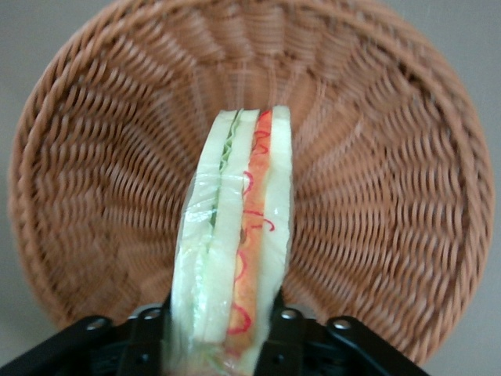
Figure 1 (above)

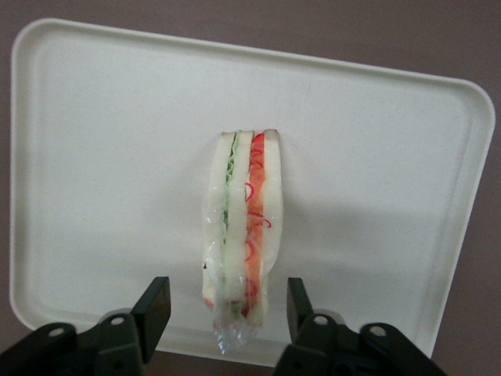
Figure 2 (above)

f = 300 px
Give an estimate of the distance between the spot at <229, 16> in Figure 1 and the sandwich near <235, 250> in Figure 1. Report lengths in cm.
13.2 cm
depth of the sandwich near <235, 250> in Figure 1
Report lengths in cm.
13.1 cm
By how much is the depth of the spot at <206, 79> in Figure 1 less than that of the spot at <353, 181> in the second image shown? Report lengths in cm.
4.6 cm
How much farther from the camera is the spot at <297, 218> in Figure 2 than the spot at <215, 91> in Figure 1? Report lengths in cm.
4.9 cm
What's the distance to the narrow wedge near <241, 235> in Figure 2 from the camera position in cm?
18.9 cm
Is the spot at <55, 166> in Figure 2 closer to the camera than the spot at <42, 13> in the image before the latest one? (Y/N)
N
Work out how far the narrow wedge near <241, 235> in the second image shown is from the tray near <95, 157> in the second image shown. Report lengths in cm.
15.1 cm
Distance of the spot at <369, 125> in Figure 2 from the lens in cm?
24.7 cm
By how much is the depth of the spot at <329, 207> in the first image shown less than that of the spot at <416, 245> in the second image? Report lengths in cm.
3.9 cm
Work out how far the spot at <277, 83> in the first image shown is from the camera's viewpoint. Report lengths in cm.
20.7 cm
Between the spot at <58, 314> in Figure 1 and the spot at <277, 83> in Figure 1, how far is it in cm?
21.6 cm
